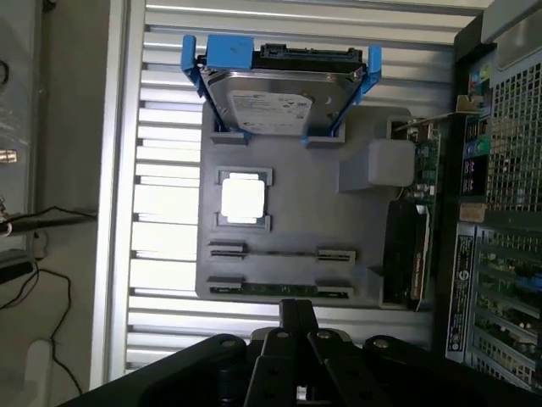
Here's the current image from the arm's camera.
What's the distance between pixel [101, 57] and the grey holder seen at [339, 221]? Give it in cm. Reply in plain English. The actual distance between pixel [101, 57] and the grey holder seen at [339, 221] is close to 120.1 cm.
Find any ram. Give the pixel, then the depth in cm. [279, 289], 33.8 cm
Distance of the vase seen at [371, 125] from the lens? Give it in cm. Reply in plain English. I can't tell, because I don't see any vase.
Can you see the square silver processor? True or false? True.
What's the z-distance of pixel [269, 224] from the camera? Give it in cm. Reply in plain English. In this image, the depth of pixel [269, 224] is roughly 33.5 cm.
